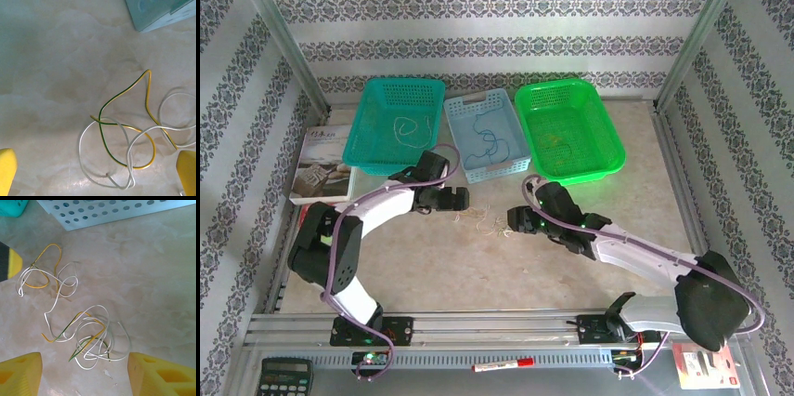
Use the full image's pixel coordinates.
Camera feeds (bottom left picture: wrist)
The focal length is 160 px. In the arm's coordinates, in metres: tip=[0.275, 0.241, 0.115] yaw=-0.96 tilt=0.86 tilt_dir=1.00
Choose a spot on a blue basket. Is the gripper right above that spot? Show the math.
Blue basket: pixel (116, 212)
Going straight down, the gripper lands at: (121, 357)
Gap right in the picture ≈ 0.013 m, ignoring height (the point only appears left of the landing spot because of the viewpoint)
Gap up in the picture ≈ 0.188 m
Picture right, in the arm's axes = (cos(yaw), sin(yaw)) = (cos(-0.96), sin(-0.96)) = (0.574, -0.819)
Picture up, in the arm's axes = (-sin(yaw), cos(yaw)) = (0.819, 0.574)
Move = gap right × picture right + gap up × picture up = 0.013 × (0.574, -0.819) + 0.188 × (0.819, 0.574) = (0.161, 0.097) m
New position = tip + move = (0.275, 0.241) + (0.161, 0.097) = (0.436, 0.338) m
Distance to move = √(0.161² + 0.097²) = 0.188 m
Lined up (within 0.02 m)? 0.188 ≥ 0.02, so no
